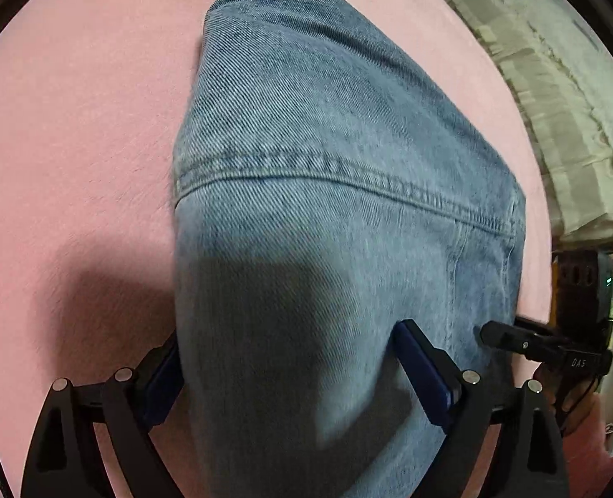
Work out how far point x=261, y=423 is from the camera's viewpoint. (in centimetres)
Around 7.6 centimetres.

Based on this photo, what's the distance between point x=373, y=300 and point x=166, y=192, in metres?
0.105 metres

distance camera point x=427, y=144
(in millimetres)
138 millimetres from the camera.

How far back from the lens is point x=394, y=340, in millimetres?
It's about 114 millimetres away.

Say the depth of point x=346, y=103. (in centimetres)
11.0 centimetres or so.

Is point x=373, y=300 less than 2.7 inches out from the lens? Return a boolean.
False

